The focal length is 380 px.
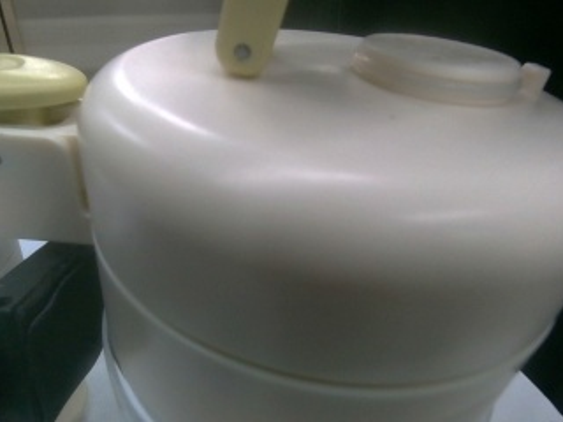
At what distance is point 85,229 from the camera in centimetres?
5.9

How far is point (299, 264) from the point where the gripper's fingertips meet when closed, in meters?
0.074

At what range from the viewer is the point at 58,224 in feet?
0.191

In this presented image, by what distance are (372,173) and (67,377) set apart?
2.51 inches

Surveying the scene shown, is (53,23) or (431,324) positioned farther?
(53,23)

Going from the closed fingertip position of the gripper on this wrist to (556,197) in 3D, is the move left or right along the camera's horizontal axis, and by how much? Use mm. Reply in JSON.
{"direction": "right", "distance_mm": 29}

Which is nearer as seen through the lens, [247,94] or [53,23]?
[247,94]

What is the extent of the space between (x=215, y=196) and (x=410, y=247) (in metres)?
0.020

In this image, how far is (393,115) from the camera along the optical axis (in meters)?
0.052

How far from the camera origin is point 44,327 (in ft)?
0.188

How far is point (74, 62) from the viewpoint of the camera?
118.1 centimetres

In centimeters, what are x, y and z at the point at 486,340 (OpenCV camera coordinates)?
(2.5, 1.6, 4.8)

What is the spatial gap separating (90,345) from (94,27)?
138.0cm

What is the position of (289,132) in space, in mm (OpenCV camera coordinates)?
(1, -9, 45)

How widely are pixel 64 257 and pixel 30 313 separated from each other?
0.47 inches

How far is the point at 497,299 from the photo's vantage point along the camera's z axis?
1.72 inches

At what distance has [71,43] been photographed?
1148 mm

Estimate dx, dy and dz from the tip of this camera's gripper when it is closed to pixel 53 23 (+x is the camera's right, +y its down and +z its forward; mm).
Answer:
(-693, -576, 982)

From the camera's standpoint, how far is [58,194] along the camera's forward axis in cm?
5.5

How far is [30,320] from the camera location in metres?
0.055

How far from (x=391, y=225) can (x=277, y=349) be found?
20mm

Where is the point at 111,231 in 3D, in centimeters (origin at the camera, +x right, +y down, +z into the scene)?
(-2.2, 0.3, 4.7)

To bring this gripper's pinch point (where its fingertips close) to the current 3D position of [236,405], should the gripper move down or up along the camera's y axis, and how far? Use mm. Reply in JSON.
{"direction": "down", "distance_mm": 21}
